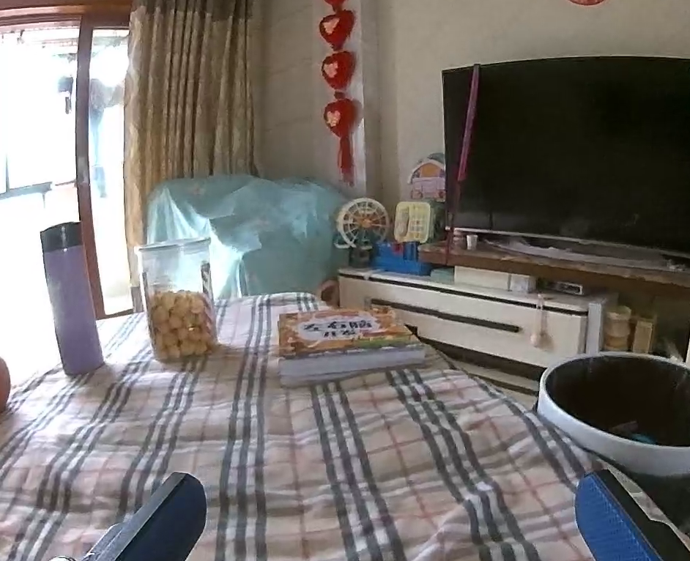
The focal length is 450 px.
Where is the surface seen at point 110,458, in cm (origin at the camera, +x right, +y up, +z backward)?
(-19.6, -13.7, -31.5)

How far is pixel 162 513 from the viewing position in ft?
0.273

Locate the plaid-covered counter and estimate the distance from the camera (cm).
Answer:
[379,524], 24.1 cm

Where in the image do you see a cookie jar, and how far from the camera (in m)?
[178, 300], 0.541 m

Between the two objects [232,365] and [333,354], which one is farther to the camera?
[232,365]

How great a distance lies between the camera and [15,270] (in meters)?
3.049

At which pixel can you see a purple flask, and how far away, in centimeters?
(69,300), 51.0 centimeters

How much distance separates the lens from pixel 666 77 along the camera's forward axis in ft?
3.678

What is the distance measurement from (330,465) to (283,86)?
2899 millimetres

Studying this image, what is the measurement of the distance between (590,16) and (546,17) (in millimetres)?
196

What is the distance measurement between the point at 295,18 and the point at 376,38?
781mm

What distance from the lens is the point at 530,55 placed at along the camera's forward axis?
165.9 cm

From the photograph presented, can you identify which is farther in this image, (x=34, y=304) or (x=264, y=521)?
(x=34, y=304)

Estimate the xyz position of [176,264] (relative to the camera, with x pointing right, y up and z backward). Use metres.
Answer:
(-0.212, 0.024, -0.543)

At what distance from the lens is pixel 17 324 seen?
9.802ft

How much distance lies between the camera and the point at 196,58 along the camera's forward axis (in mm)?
2505

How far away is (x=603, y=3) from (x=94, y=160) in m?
2.707

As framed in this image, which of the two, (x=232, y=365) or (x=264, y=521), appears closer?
(x=264, y=521)

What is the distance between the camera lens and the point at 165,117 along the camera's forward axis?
2441mm

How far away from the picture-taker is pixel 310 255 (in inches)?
81.51
